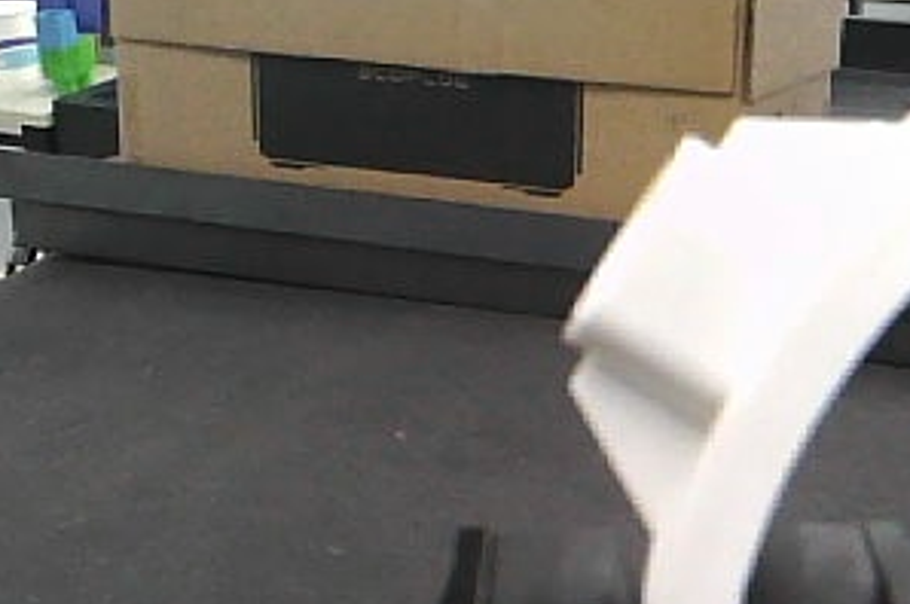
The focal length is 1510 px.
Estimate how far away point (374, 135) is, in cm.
102.7
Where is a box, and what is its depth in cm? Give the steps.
Position in the image: (413, 32)
Endpoints: (117, 24), (834, 53)
Size in pixels = sqrt((834 - 117)^2 + (53 - 24)^2) = 718 px
Real size ≈ 50.4 cm
Distance = focal length * real size / size in pixels = 1510 * 50.4 / 718 = 106.0 cm
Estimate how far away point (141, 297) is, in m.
1.06
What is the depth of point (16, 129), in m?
1.75
